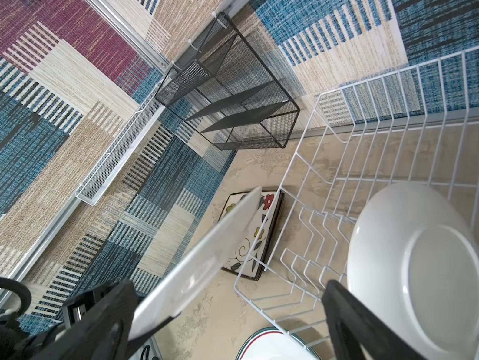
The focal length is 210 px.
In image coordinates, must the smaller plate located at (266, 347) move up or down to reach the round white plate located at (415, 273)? up
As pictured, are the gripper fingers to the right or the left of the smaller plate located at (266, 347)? left
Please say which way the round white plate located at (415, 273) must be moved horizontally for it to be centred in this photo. left
